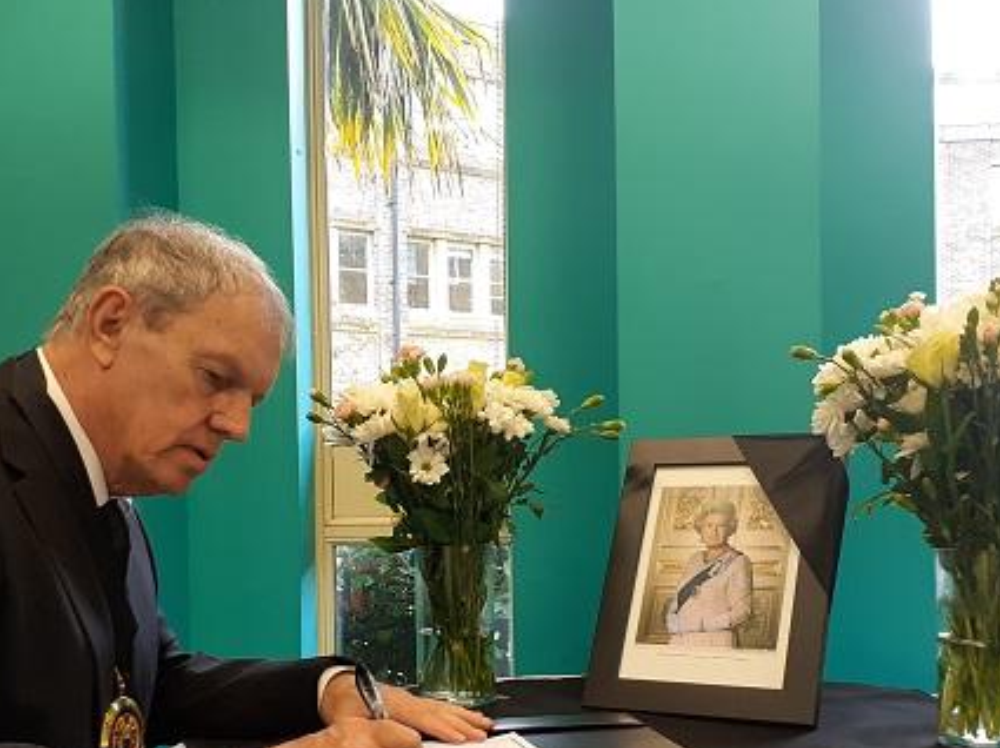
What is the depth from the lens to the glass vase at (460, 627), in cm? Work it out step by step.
Opposite edges: (460, 546), (465, 707)
True size across the view ≈ 23.0 cm
Size in pixels = √((465 - 460)² + (707 - 546)²) = 161 px
Focal length ≈ 1090 px
Depth = focal length · true size / size in pixels = 1090 · 23.0 / 161 = 155.7 cm
